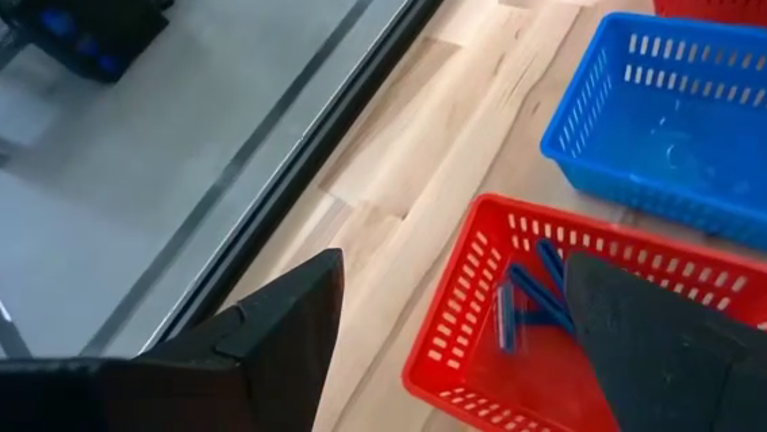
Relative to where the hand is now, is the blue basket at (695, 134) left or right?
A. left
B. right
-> B. right
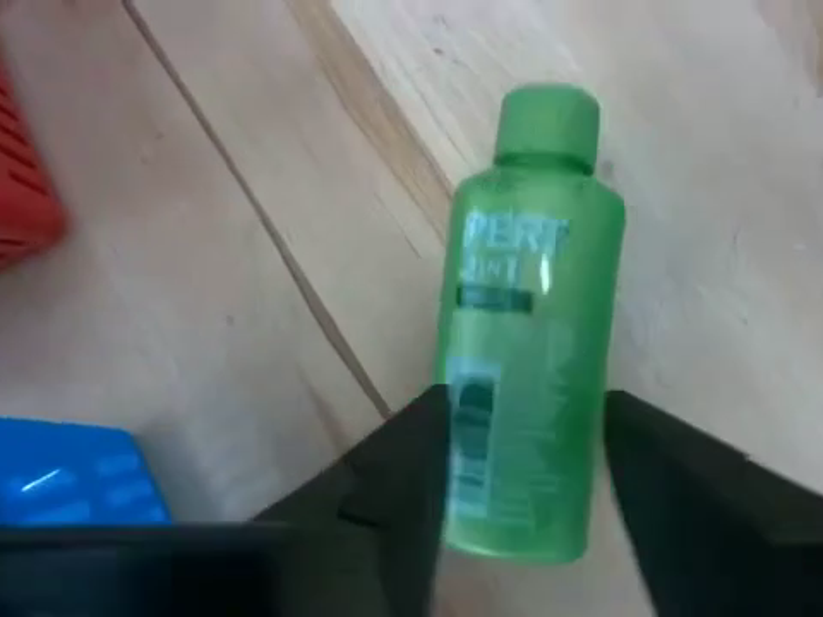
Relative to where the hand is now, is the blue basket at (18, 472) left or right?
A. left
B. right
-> A. left
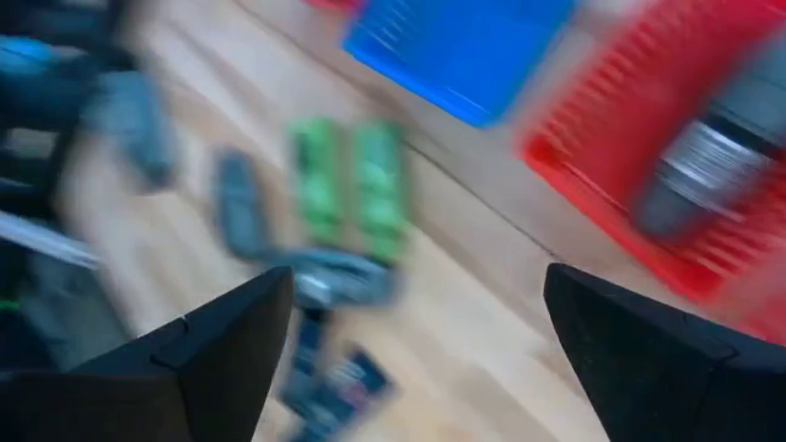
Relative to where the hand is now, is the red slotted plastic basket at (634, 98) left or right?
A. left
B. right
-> B. right
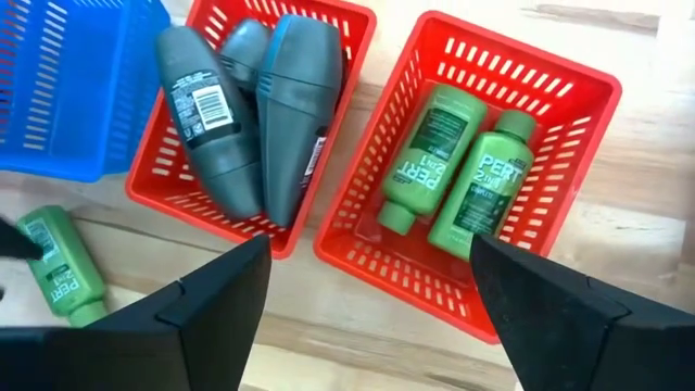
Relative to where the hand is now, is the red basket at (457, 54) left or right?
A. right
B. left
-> A. right
